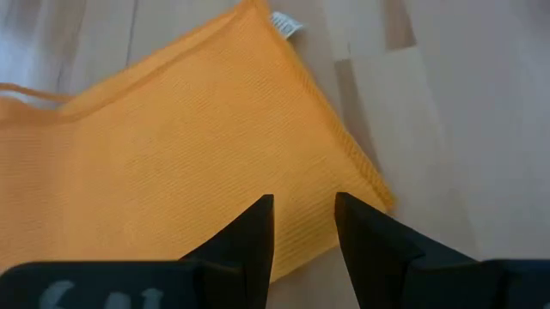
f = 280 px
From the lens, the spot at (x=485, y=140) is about 12.5 cm away.
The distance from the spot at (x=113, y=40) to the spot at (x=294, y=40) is 13.3 cm.
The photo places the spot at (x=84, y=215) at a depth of 14.8 cm.
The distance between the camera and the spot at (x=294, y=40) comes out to 16.6 cm.
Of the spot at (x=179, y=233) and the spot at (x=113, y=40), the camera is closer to the spot at (x=179, y=233).
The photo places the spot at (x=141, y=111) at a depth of 16.6 cm.
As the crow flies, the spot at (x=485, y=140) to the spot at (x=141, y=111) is 18.2 cm.
